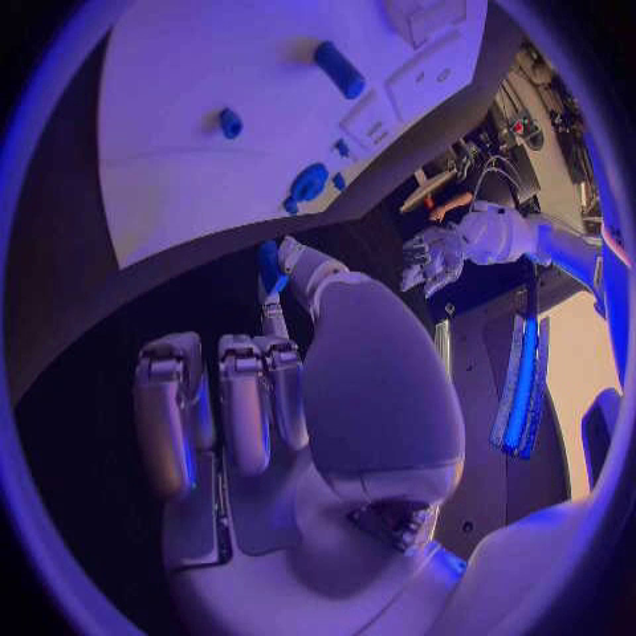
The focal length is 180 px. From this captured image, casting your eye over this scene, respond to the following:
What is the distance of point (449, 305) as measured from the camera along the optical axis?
2220 millimetres

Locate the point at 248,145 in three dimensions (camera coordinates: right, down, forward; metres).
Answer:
(-0.056, -0.119, 0.120)

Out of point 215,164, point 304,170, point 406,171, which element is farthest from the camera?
point 406,171

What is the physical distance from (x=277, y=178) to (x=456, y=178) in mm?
1649

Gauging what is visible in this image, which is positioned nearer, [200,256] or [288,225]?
[200,256]

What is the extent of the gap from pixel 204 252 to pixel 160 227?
0.108 m

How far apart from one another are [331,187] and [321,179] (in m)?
0.096

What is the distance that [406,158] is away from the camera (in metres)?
0.358

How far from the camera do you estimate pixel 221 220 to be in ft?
0.631

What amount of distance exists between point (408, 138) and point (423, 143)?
0.111 metres

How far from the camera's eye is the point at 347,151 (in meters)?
0.192

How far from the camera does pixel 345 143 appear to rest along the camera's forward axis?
0.193m

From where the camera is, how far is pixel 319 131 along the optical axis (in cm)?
15.5

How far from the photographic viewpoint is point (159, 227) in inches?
4.83

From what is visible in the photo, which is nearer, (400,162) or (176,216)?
(176,216)

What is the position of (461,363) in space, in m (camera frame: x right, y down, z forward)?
(1.688, 0.421, 1.594)

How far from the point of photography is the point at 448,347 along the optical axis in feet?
6.329

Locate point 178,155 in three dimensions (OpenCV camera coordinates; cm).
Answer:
(-9.4, -9.0, 8.2)

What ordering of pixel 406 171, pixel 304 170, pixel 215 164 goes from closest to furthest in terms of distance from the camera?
pixel 215 164
pixel 304 170
pixel 406 171

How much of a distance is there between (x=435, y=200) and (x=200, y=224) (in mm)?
2351

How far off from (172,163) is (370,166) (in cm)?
35.2

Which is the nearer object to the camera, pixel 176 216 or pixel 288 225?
pixel 176 216

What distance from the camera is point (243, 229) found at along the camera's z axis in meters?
0.259
